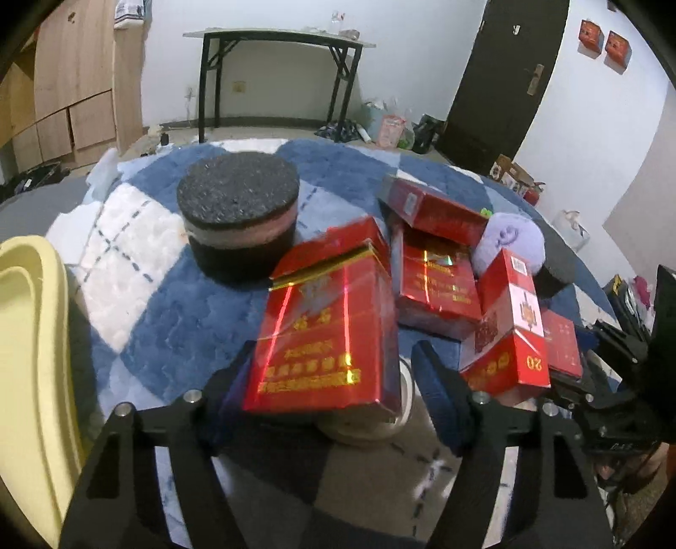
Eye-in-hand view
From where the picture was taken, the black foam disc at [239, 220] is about 105 millimetres away.
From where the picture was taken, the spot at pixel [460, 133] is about 1638 millimetres away.
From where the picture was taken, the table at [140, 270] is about 128 millimetres away.
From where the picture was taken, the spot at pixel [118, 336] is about 103 millimetres away.
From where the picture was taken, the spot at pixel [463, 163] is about 1685 millimetres away.
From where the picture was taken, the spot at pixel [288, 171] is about 129 millimetres away.
